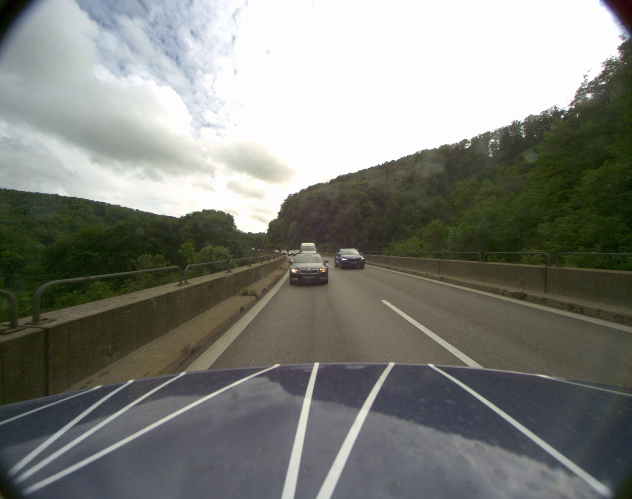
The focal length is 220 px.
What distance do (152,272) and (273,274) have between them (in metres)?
27.8

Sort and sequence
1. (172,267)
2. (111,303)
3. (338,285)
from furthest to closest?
(111,303) → (172,267) → (338,285)

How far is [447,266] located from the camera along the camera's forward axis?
414 inches

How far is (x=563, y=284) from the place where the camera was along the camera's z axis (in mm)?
5609

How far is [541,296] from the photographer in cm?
615

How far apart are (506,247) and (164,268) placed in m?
43.0

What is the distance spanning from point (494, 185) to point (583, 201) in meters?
31.9

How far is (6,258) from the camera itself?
13.4 meters

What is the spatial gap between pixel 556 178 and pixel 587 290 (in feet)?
104

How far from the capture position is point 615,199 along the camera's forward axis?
1108 cm

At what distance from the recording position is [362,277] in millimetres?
13122

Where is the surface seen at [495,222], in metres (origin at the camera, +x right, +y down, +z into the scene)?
(20.25, -3.34, 25.21)

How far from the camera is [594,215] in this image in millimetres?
12855

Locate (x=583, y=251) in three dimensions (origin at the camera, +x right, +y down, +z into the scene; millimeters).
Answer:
(12837, -20, 10710)

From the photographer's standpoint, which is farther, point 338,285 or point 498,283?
point 338,285

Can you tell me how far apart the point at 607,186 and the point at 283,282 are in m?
17.5

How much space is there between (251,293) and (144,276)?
3675 cm

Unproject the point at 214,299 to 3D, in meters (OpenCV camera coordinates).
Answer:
(-2.61, 1.21, 5.66)

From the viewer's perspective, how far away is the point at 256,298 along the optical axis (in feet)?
23.7

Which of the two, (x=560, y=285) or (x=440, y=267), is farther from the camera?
(x=440, y=267)

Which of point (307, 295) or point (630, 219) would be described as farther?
point (630, 219)

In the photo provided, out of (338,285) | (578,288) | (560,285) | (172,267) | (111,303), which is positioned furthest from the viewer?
(111,303)

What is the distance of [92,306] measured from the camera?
56.1 m
